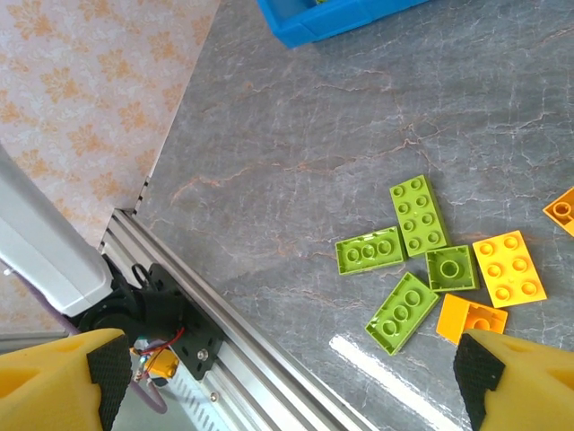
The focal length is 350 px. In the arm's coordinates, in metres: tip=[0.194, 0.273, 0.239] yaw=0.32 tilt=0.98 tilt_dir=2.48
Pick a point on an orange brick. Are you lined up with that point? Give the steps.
Orange brick: pixel (471, 319)
Where the gripper would land, going straight down: (486, 331)
Error right in the image ≈ -0.003 m
Error up in the image ≈ 0.008 m
Image right, in the arm's axes = (cos(yaw), sin(yaw)) = (cos(0.32), sin(0.32)) = (0.949, 0.315)
Image up, in the arm's axes = (-sin(yaw), cos(yaw)) = (-0.315, 0.949)
Move = error right × image right + error up × image up = -0.003 × (0.949, 0.315) + 0.008 × (-0.315, 0.949) = (-0.005, 0.007) m
New position = tip + move = (0.194, 0.273) + (-0.005, 0.007) = (0.189, 0.280) m
Length of the move = √((-0.005)² + 0.007²) = 0.009 m
Lined up (within 0.02 m)? 0.009 < 0.02, so yes
